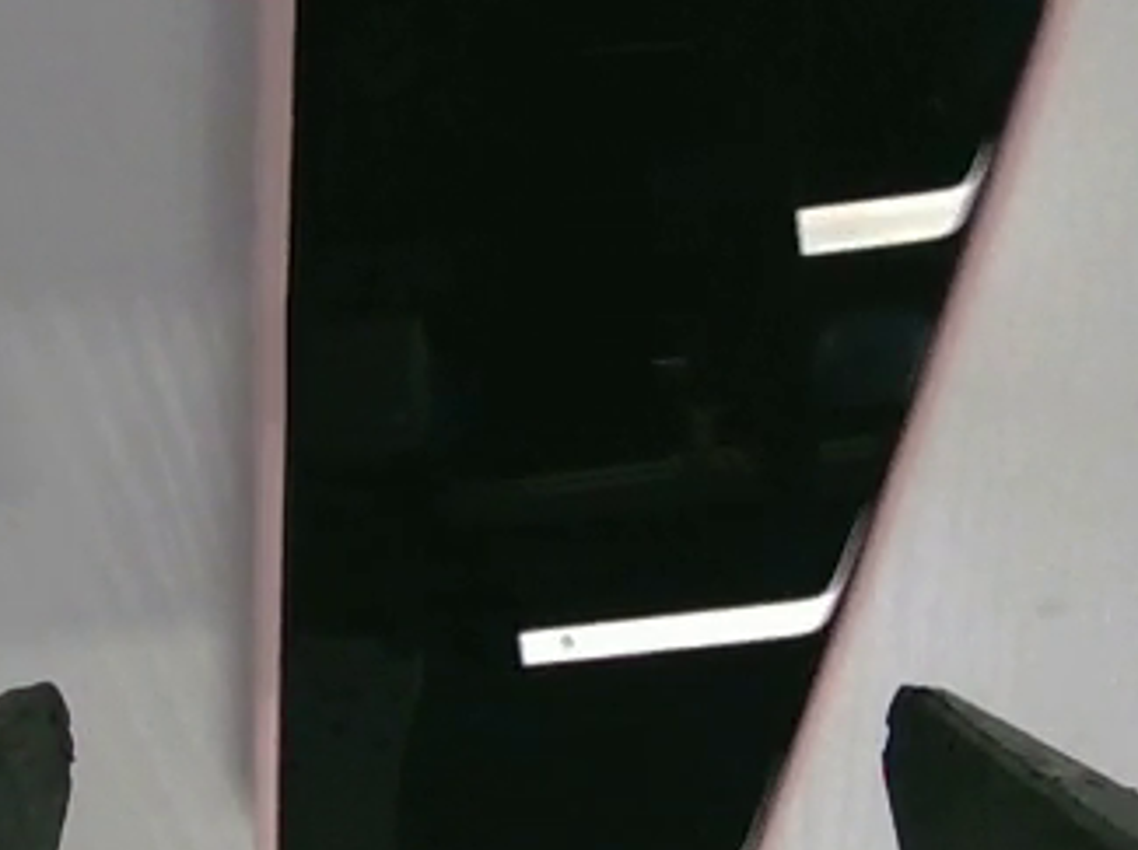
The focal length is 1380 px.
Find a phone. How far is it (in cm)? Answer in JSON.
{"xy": [649, 78], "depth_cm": 13.1}
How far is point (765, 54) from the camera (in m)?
0.130
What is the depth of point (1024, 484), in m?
0.176
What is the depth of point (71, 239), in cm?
14.3
